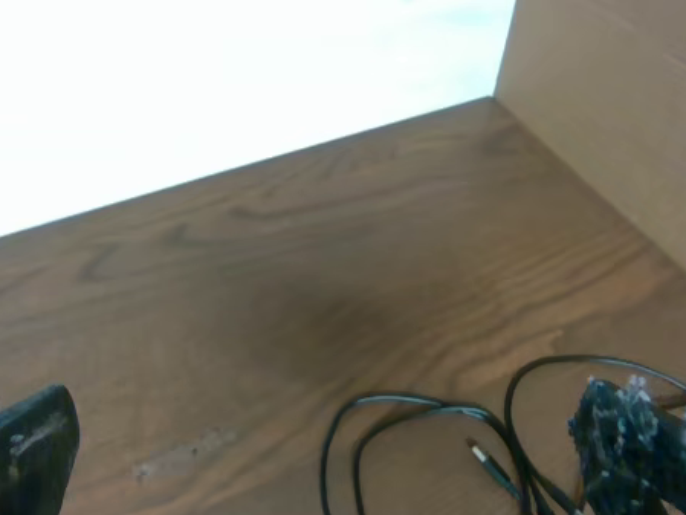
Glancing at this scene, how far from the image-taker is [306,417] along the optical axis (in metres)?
0.407

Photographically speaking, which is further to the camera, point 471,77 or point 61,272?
point 471,77

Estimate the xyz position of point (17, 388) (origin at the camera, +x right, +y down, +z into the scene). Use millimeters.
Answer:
(-285, 115, 415)

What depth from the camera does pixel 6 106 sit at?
0.429 metres

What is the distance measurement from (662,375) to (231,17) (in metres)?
0.503

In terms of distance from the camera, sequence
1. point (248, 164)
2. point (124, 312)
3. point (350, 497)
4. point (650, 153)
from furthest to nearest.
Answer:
point (248, 164) → point (650, 153) → point (124, 312) → point (350, 497)

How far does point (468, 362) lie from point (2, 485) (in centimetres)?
41.0

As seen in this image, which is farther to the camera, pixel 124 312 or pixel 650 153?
pixel 650 153

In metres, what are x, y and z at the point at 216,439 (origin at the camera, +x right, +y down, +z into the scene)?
(-0.103, 0.147, 0.394)

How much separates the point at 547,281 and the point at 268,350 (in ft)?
0.924

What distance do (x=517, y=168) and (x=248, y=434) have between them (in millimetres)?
430

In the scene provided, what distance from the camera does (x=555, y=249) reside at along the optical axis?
52.6cm

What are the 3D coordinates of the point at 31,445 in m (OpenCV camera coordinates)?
(-0.050, 0.030, 0.076)

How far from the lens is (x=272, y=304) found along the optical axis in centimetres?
47.6

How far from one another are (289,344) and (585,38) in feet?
1.420

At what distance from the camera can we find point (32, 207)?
510 millimetres

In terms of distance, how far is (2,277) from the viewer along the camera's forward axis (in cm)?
48.8

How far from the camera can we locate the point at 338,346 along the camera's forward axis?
0.450 metres

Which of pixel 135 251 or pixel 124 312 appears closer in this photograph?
pixel 124 312

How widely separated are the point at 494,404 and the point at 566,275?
16.5 centimetres

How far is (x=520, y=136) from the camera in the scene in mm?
642

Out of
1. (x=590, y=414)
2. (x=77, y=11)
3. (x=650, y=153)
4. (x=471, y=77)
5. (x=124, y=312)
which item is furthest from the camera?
(x=471, y=77)

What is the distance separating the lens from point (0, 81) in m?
0.414
